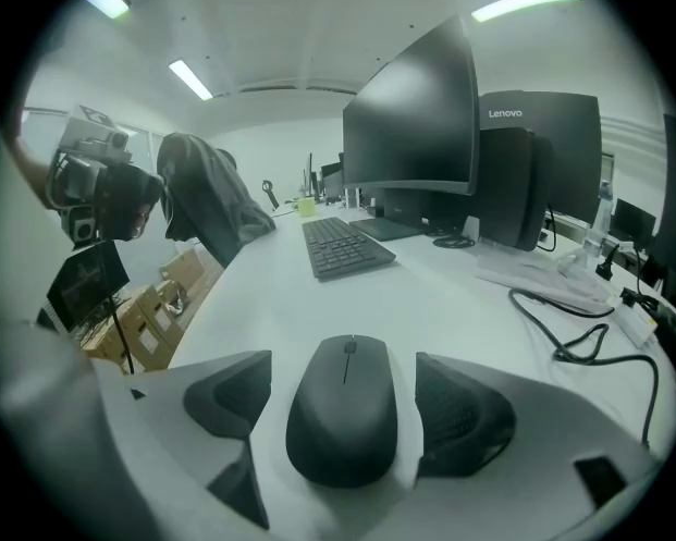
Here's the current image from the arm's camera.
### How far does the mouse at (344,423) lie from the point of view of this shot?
66 millimeters

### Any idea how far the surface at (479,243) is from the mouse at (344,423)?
440 millimeters

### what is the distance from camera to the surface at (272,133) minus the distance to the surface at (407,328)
2784 millimeters

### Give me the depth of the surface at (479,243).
315 millimeters

